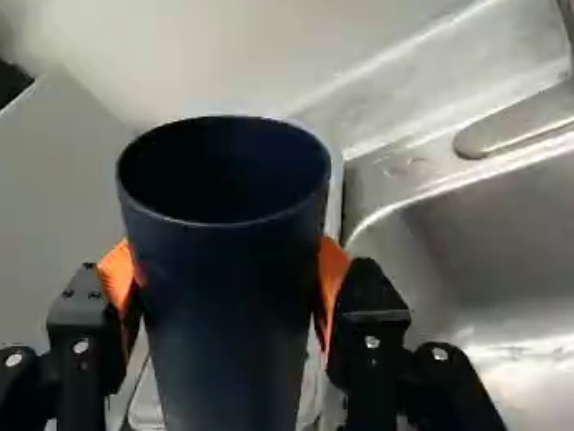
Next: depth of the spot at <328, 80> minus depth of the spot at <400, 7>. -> ~2.6 inches
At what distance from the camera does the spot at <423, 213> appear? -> ~16.9 inches
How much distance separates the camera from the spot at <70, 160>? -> ~16.8 inches
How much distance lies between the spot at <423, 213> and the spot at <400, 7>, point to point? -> ~8.7 inches
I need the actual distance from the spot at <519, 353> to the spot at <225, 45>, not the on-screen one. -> ~18.9 inches
